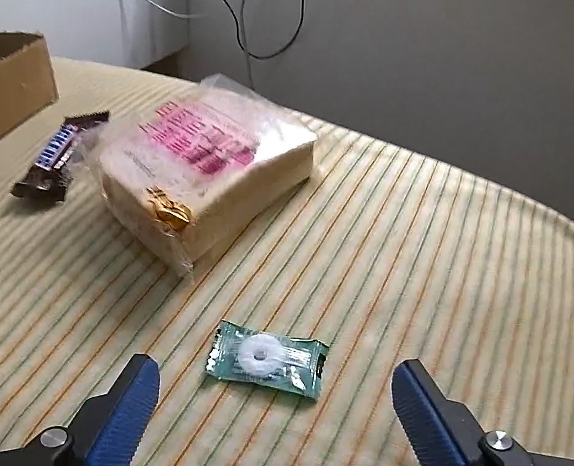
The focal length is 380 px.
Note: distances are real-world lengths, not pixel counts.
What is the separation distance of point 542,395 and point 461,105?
473 millimetres

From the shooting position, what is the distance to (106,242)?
0.183 meters

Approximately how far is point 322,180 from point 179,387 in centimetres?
14.2

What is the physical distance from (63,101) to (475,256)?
34.3 cm

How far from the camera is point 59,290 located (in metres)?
0.161

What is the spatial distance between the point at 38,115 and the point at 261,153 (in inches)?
8.97

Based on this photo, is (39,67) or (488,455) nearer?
(488,455)

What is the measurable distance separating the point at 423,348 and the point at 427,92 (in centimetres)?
47.6

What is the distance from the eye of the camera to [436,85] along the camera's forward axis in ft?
1.654

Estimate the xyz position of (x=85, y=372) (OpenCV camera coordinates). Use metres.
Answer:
(-0.085, 0.058, 0.136)

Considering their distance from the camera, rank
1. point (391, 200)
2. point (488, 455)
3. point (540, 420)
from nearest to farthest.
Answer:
point (488, 455)
point (540, 420)
point (391, 200)

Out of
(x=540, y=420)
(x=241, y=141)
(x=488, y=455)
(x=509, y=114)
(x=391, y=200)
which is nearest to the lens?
(x=488, y=455)

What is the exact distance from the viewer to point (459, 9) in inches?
16.24

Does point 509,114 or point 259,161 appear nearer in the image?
point 259,161

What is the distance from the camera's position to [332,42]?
543 mm

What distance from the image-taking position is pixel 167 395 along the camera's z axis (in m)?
0.134

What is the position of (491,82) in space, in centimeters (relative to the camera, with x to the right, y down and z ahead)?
(29.1, -22.0, 45.5)

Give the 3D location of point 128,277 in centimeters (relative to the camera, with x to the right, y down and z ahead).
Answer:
(-7.6, 2.0, 17.0)

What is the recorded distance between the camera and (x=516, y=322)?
166 millimetres

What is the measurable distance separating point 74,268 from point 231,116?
0.385 ft

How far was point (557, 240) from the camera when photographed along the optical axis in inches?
8.00

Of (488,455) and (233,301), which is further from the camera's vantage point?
(233,301)

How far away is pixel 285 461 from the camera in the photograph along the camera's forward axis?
4.71 inches
